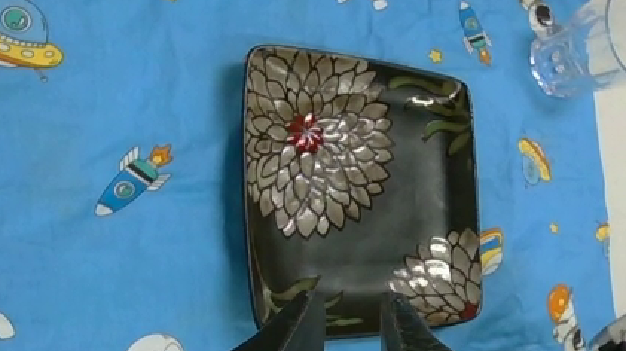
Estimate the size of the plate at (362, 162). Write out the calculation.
Actual size: about 19.4 cm
Edge pixels: (354, 56), (368, 334)
Size in pixels = sqrt((368 - 354)^2 + (334 - 56)^2) = 278 px
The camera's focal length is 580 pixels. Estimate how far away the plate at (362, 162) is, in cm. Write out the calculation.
Distance from the camera = focal length * actual size / size in pixels = 580 * 19.4 / 278 = 40.5 cm
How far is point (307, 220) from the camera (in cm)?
39.7
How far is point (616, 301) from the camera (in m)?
0.588
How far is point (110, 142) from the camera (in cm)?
33.9
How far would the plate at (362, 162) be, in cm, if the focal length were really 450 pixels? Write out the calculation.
Distance from the camera = focal length * actual size / size in pixels = 450 * 19.4 / 278 = 31.4 cm
